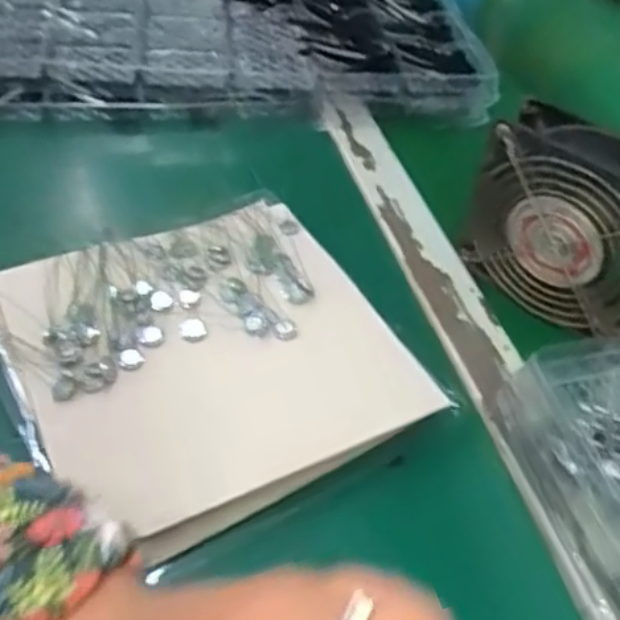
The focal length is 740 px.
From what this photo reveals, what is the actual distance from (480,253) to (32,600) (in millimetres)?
351

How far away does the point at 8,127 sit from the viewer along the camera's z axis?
54.9 centimetres

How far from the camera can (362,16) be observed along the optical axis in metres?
0.670

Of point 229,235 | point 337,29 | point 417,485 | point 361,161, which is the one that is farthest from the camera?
point 337,29

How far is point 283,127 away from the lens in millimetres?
600

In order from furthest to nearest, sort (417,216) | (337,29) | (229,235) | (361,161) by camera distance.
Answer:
(337,29) → (361,161) → (417,216) → (229,235)

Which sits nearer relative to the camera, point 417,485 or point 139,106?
point 417,485

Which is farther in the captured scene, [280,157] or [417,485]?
[280,157]

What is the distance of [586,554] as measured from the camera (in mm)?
365

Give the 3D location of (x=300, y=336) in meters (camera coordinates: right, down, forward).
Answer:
(-0.005, 0.014, 0.413)

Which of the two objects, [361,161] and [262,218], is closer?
[262,218]

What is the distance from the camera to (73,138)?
22.37 inches

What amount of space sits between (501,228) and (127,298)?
233mm

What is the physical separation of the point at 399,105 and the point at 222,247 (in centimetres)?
24.4

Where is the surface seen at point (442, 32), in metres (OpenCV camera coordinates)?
(0.123, -0.258, 0.678)

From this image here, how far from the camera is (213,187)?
64.1 centimetres

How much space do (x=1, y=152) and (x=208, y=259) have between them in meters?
0.227

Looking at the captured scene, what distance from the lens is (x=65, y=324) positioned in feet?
1.322

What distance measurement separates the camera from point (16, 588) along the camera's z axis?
9.06 inches

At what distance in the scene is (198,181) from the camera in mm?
632

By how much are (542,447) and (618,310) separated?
0.355ft

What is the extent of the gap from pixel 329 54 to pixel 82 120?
0.207 m

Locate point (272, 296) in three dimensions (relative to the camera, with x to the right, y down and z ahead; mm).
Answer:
(-21, -8, 429)
